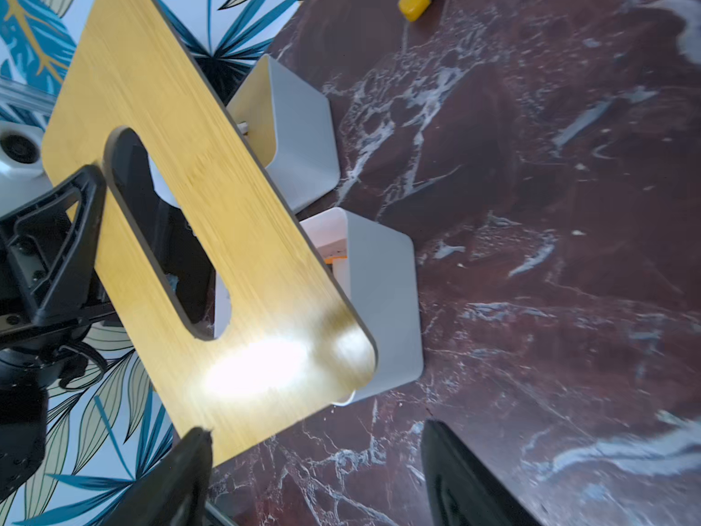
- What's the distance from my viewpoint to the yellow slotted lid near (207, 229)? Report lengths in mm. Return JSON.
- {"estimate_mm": 130}
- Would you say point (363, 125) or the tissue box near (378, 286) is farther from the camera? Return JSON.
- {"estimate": "point (363, 125)"}
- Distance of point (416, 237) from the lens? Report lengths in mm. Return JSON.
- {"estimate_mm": 291}
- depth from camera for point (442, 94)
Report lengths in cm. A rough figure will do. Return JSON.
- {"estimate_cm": 29}
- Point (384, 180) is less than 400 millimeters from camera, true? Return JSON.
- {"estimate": true}
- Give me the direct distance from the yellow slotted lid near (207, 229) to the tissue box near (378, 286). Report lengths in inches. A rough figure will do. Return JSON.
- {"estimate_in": 5}
